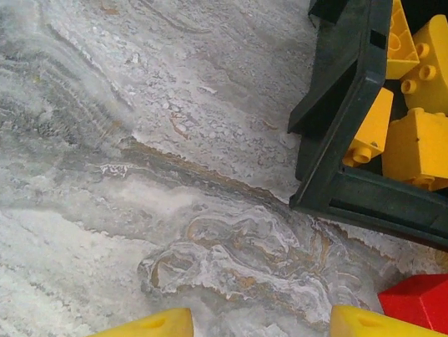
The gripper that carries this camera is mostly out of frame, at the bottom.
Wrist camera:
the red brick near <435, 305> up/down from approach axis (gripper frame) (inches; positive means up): -1.8
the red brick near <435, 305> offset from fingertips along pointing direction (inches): 2.2
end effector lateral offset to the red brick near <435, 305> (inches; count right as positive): 3.5
